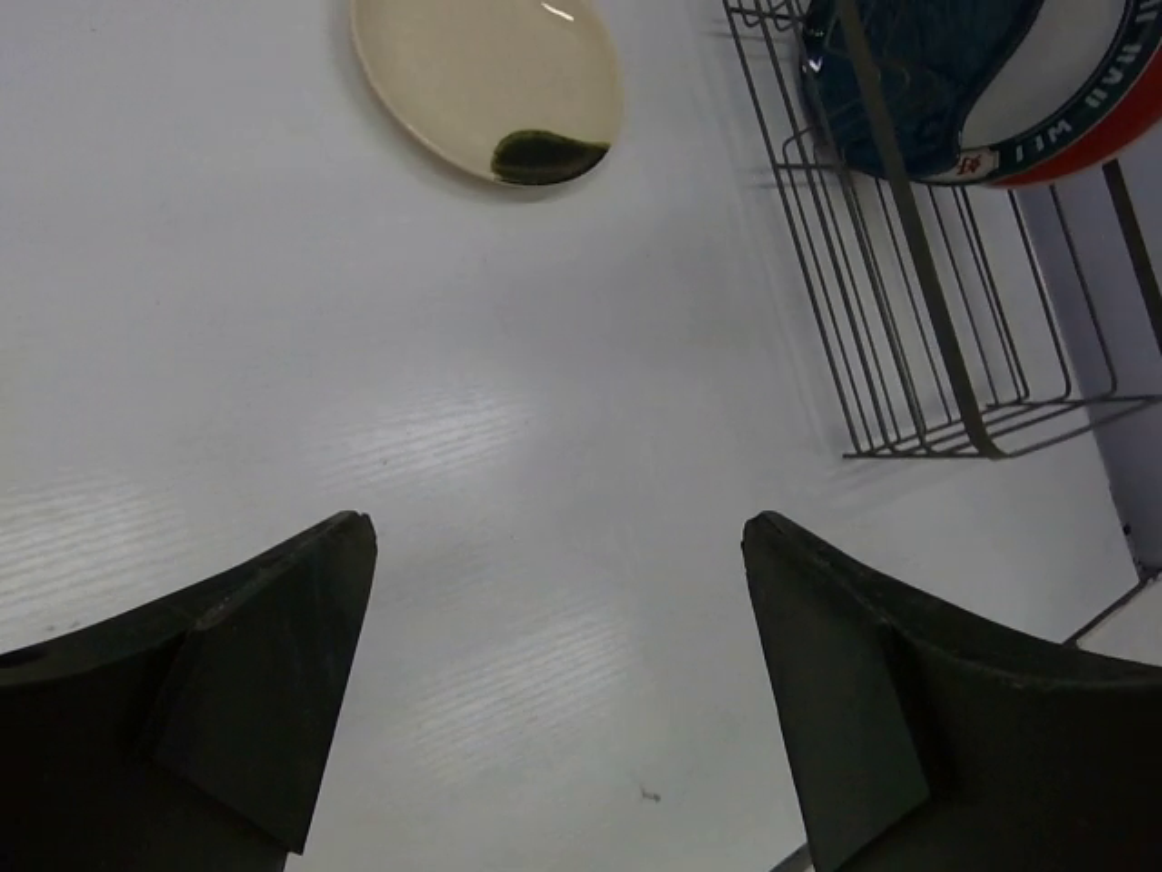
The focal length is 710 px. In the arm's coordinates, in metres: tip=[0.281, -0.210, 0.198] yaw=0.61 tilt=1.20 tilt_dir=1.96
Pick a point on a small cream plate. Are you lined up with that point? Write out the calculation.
Small cream plate: pixel (505, 86)
Where the gripper would land if it went straight down: (372, 579)
Offset right in the image ~ 0.051 m
Offset up in the image ~ 0.265 m
Image right, in the arm's axes = (cos(yaw), sin(yaw)) = (cos(0.61), sin(0.61)) = (0.820, 0.573)
Image up, in the arm's axes = (-sin(yaw), cos(yaw)) = (-0.573, 0.820)
Move = offset right * image right + offset up * image up = 0.051 * (0.820, 0.573) + 0.265 * (-0.573, 0.820) = (-0.110, 0.247) m
Target = tip + move = (0.281, -0.210) + (-0.110, 0.247) = (0.171, 0.037) m
Distance to move = sqrt((-0.110)**2 + 0.247**2) = 0.270 m
Lined up (within 0.02 m)? 0.270 >= 0.02, so no
